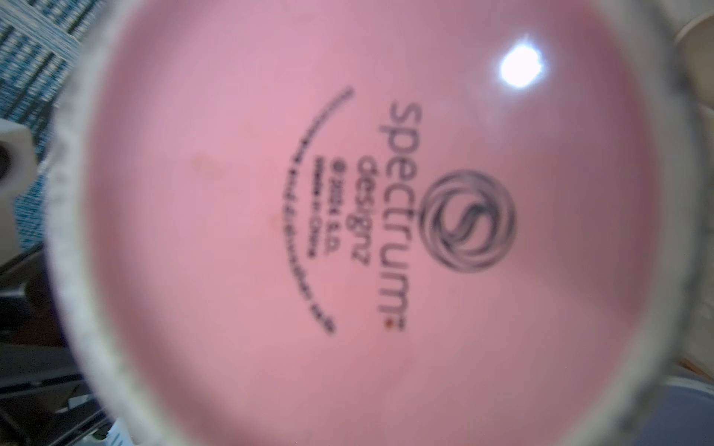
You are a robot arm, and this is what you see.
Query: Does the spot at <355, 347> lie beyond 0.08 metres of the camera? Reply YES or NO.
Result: NO.
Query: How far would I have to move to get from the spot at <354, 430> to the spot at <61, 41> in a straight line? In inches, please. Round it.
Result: Roughly 24 inches.
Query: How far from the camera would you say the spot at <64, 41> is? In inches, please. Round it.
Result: Roughly 15 inches.
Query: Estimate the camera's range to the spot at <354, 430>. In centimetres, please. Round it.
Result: Roughly 6 centimetres.
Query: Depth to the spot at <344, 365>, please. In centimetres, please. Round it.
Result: Roughly 5 centimetres.
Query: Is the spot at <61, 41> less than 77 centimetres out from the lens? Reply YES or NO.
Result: YES.
